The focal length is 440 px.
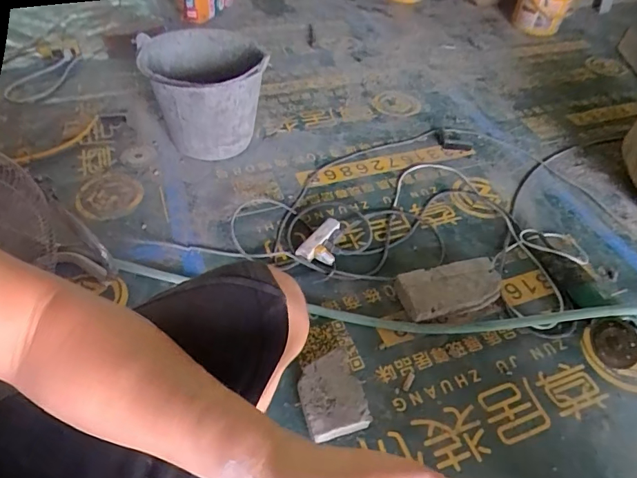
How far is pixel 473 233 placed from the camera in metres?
1.109

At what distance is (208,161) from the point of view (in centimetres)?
111.8

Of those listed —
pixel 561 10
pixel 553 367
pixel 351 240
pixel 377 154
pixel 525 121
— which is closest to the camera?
pixel 553 367

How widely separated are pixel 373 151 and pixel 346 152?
0.246 feet

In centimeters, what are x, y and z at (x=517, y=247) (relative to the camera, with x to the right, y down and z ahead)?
(48.7, 2.1, 107.0)

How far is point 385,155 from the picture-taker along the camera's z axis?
4.130 feet

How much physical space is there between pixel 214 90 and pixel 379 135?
52.0 centimetres

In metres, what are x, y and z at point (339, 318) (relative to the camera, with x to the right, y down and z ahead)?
(0.043, 0.159, 0.884)

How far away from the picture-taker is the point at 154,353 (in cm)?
31.3

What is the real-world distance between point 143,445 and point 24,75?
142.8cm

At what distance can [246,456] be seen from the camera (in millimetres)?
250

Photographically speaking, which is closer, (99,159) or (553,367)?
(553,367)

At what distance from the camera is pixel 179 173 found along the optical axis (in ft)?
3.777

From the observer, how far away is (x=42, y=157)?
1.116m

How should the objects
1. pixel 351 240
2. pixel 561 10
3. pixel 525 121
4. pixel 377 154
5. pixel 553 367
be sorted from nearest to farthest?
1. pixel 553 367
2. pixel 351 240
3. pixel 377 154
4. pixel 525 121
5. pixel 561 10

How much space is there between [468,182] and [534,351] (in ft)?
1.624

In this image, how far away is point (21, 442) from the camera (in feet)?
1.201

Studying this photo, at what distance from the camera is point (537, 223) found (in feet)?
3.940

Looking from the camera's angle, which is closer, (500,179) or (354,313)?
(354,313)

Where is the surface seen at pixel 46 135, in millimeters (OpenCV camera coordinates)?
(-719, -274, 1159)

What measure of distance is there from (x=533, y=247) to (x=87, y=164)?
1.104 meters

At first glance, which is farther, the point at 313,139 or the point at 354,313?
the point at 313,139

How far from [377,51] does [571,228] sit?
814 millimetres
